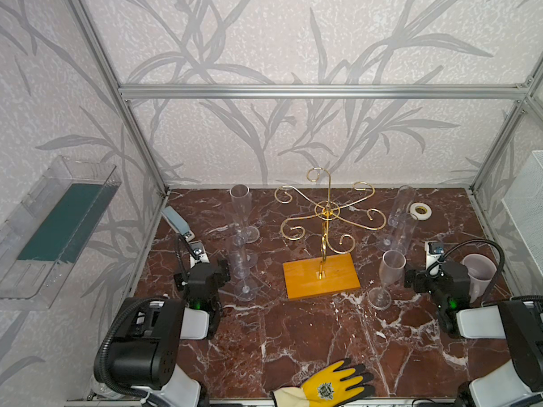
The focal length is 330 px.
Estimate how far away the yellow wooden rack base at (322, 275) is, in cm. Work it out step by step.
Physical size ≈ 22.5 cm
Endpoints: (285, 281), (358, 269)
Size in the image = √((358 − 285)² + (281 − 269)²) = 74 px
Depth = focal length × physical size ÷ size in the image = 330 × 22.5 ÷ 74 = 100.3 cm
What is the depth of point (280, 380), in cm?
81.6
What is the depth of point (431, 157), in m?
1.20
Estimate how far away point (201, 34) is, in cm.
86.3
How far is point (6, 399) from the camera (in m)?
0.63
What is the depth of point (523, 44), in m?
0.88
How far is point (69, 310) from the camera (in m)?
0.80
